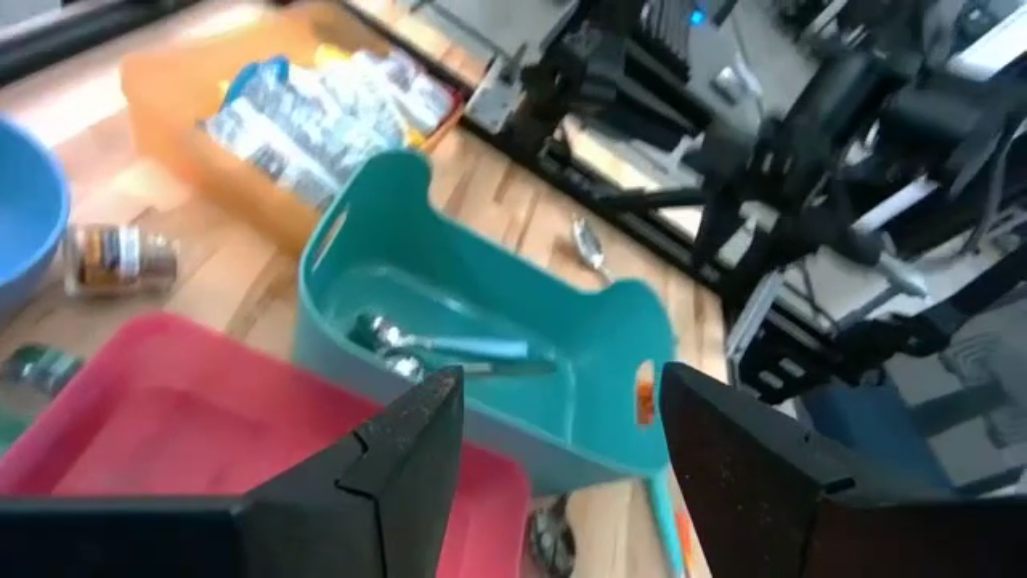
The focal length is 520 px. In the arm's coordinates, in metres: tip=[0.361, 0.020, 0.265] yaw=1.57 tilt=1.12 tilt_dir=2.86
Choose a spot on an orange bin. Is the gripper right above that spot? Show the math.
Orange bin: pixel (172, 77)
Spot straight below the gripper: below the picture
Offset right in the picture ≈ -0.191 m
Offset up in the picture ≈ 0.331 m
Picture right, in the arm's axes = (cos(yaw), sin(yaw)) = (cos(1.57), sin(1.57)) = (0.001, 1.000)
Picture up, in the arm's axes = (-sin(yaw), cos(yaw)) = (-1.000, 0.001)
Move = offset right × picture right + offset up × picture up = -0.191 × (0.001, 1.000) + 0.331 × (-1.000, 0.001) = (-0.331, -0.191) m
Target = tip + move = (0.361, 0.020) + (-0.331, -0.191) = (0.030, -0.171) m
Distance to move = √((-0.331)² + (-0.191)²) = 0.382 m
Lined up (within 0.02 m)? 0.382 ≥ 0.02, so no
